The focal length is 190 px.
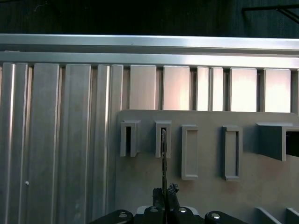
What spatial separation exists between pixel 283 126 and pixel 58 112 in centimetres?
24.1

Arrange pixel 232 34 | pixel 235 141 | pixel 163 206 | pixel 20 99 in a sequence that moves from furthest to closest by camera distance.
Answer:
pixel 232 34 > pixel 20 99 > pixel 235 141 > pixel 163 206

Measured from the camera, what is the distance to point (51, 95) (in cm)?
22.2

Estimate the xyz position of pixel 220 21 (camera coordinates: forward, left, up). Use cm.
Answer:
(101.4, -38.9, 49.4)

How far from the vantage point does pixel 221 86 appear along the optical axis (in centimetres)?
21.9

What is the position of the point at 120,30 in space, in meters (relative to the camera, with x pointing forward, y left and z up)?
(1.020, 0.156, 0.449)

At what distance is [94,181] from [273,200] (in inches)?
8.14

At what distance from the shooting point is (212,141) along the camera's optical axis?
0.210 meters

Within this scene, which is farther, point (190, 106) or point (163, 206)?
point (190, 106)

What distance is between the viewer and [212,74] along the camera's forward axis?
8.65 inches

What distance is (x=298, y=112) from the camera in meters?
0.216

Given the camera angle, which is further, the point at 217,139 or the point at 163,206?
the point at 217,139

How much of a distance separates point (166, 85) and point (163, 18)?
36.88 inches

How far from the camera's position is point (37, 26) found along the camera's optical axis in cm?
103.6

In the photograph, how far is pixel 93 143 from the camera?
21.9 cm

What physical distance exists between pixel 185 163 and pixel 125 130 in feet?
0.244

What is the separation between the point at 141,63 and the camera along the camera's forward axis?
0.221 m

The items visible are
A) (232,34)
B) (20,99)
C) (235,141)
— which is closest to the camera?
(235,141)

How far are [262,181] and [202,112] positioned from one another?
10.4 cm

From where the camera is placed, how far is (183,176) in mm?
198

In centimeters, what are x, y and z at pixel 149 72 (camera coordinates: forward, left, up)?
(22.0, 0.0, 4.6)

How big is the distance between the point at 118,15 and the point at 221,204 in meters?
1.067

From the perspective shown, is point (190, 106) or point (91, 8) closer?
point (190, 106)
